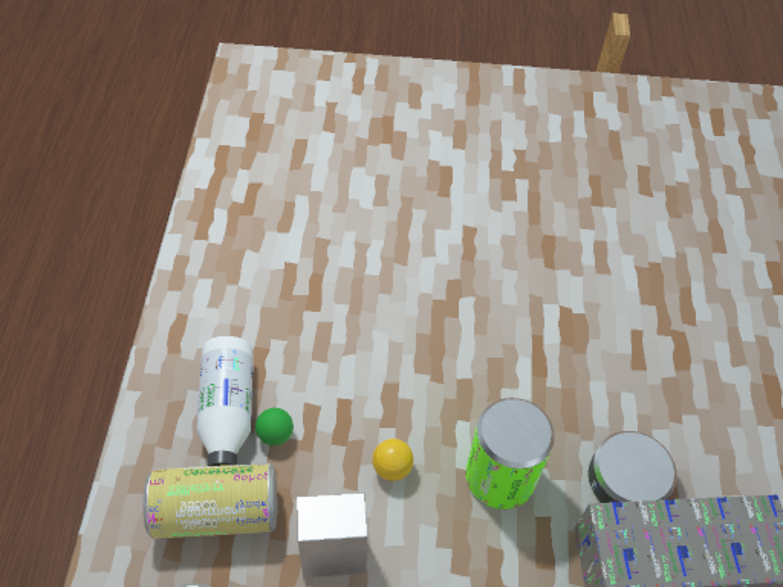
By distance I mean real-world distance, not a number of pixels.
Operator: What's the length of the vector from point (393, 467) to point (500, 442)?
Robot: ~12cm
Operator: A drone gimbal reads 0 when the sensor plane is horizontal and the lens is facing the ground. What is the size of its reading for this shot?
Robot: ~35°
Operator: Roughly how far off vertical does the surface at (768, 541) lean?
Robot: ~90°
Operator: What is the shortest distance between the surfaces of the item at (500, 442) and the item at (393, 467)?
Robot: ~6cm
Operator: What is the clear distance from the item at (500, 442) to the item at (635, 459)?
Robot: ~5cm
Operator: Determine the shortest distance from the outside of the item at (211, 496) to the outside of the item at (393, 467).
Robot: ~10cm
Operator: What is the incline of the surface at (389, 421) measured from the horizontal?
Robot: ~0°
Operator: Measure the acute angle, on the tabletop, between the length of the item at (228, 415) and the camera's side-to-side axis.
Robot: ~86°
